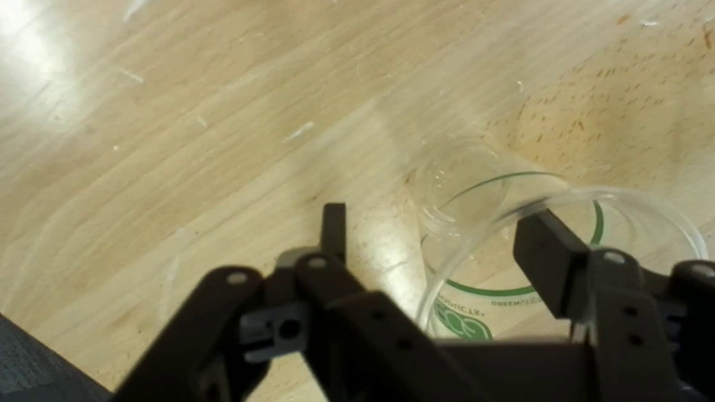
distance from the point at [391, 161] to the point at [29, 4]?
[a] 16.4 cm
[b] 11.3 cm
a

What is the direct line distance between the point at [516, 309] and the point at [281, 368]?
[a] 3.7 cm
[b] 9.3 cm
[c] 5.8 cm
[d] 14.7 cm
d

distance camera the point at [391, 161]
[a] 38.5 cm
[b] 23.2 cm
b

